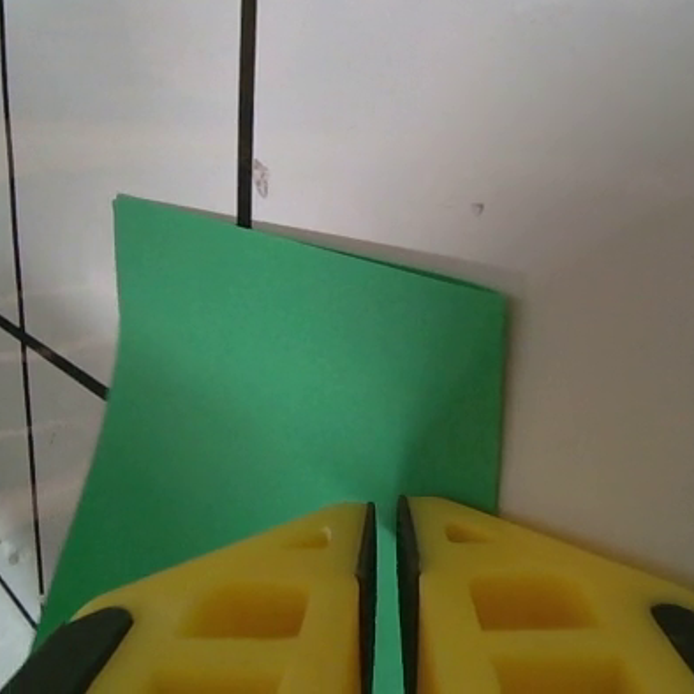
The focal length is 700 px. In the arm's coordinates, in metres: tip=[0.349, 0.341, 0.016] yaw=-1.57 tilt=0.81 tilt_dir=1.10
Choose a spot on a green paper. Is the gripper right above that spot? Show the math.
Green paper: at (287, 395)
Spot straight below the gripper: (408, 525)
Error right in the image ≈ -0.024 m
Error up in the image ≈ 0.014 m
Image right, in the arm's axes = (cos(yaw), sin(yaw)) = (cos(-1.57), sin(-1.57)) = (0.001, -1.000)
Image up, in the arm's axes = (-sin(yaw), cos(yaw)) = (1.000, 0.001)
Move = error right * image right + error up * image up = -0.024 * (0.001, -1.000) + 0.014 * (1.000, 0.001) = (0.014, 0.024) m
Goal = tip + move = (0.349, 0.341) + (0.014, 0.024) = (0.363, 0.365) m
Length of the move = sqrt(0.014^2 + 0.024^2) = 0.028 m
Lined up (within 0.02 m)? 0.028 >= 0.02, so no
